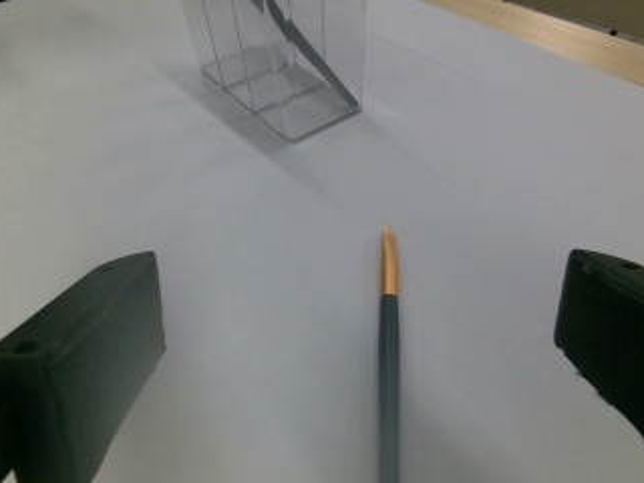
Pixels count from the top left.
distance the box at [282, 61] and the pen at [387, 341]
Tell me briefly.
About 15.0 centimetres.
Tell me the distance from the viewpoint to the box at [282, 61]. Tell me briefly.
That's 22.5 centimetres.
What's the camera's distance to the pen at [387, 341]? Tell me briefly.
Estimated at 16.7 centimetres.
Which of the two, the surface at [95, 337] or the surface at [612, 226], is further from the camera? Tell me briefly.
Looks like the surface at [612, 226].
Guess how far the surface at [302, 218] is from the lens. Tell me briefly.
22.0 centimetres from the camera.
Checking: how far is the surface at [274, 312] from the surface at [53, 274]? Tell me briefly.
~11.0 centimetres
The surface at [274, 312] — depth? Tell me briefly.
Depth: 18.4 centimetres.
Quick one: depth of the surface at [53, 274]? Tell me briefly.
Somewhere near 20.5 centimetres.
